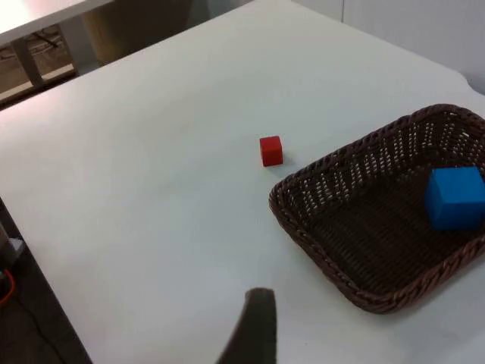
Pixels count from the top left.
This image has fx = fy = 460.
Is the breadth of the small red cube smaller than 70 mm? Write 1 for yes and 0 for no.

1

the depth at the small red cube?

631 mm

